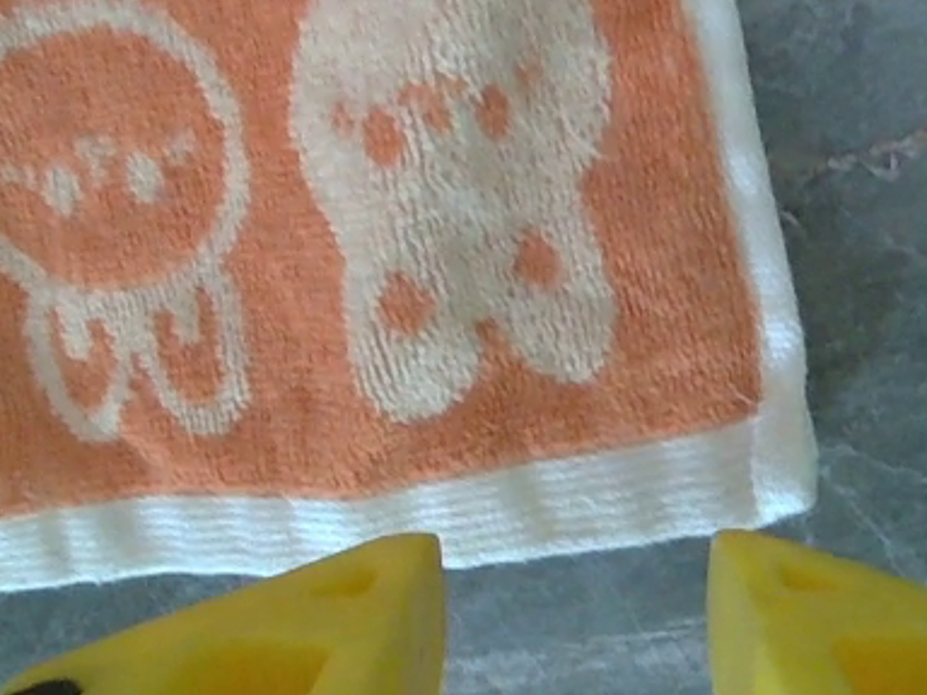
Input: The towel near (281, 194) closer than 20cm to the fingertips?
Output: yes
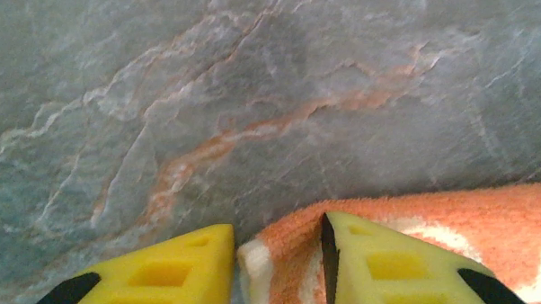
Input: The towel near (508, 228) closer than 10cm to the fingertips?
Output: yes
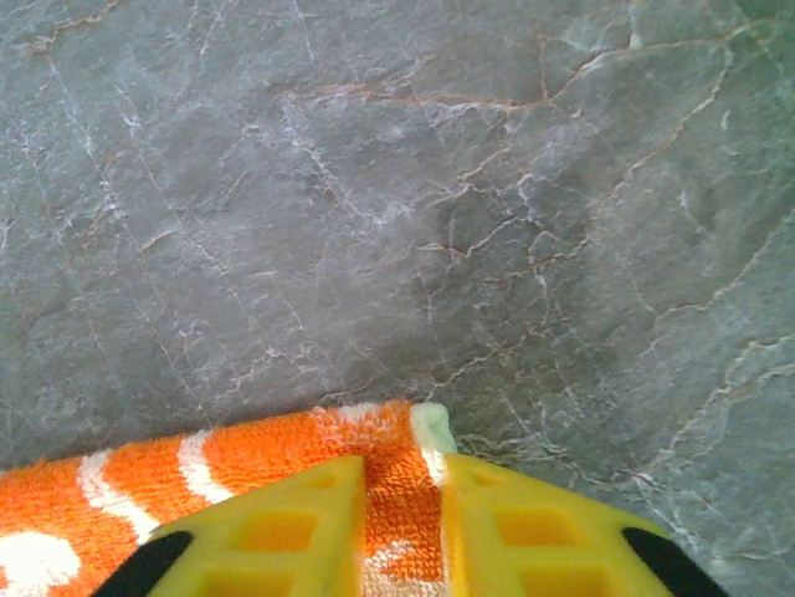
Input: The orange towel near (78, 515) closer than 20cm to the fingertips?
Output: yes
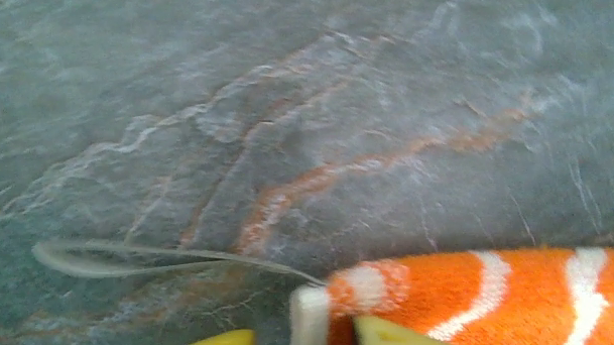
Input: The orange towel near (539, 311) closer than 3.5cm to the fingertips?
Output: no
